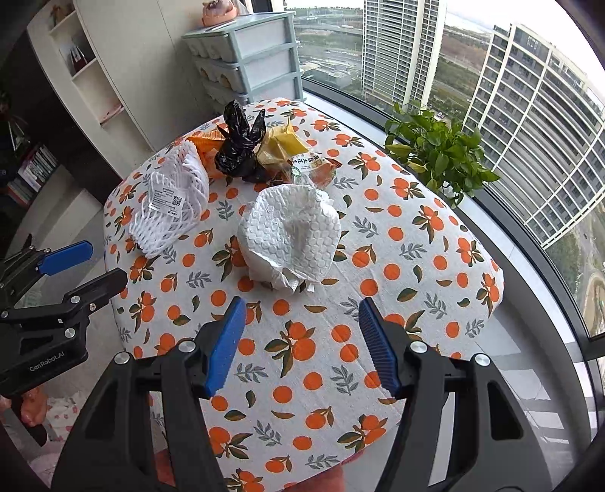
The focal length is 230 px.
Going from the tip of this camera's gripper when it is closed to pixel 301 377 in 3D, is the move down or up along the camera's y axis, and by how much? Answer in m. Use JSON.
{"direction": "down", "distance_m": 0.108}

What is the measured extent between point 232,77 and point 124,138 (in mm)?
978

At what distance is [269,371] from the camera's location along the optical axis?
22.9cm

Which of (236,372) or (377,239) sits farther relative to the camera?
(377,239)

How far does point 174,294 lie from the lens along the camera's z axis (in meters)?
0.28

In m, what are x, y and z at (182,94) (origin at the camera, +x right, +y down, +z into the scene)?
(-0.827, -1.036, 1.212)

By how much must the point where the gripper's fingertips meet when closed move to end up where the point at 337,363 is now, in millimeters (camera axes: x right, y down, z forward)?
(38, 92, 99)

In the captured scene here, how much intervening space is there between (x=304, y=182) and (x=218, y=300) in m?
0.19

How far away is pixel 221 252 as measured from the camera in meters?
0.30

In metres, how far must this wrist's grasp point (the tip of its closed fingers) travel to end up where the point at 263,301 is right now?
0.15

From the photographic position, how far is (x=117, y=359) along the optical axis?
6.0 centimetres

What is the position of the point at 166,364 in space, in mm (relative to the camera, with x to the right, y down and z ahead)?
(-48, 43, 64)

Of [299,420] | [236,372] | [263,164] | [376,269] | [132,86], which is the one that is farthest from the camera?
[132,86]

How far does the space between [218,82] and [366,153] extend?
1140mm

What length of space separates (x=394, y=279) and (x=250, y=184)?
0.808 ft

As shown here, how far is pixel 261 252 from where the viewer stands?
9.42 inches

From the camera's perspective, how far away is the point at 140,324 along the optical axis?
0.853 ft

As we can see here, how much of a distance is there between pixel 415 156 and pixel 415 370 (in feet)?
2.85

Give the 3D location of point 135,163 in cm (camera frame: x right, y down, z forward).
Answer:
(-126.3, -61.1, 135.2)

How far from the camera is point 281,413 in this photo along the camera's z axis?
0.674 ft

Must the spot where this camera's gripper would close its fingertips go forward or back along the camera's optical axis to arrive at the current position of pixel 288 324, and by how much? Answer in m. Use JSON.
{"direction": "forward", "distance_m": 0.122}

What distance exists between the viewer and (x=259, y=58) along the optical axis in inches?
31.37

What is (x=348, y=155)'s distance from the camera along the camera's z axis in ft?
1.18

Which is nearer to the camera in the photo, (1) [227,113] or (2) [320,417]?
(2) [320,417]

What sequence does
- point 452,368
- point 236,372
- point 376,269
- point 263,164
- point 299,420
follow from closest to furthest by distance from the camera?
point 452,368 → point 299,420 → point 236,372 → point 376,269 → point 263,164

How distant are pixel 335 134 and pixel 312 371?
0.38m

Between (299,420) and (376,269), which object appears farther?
(376,269)
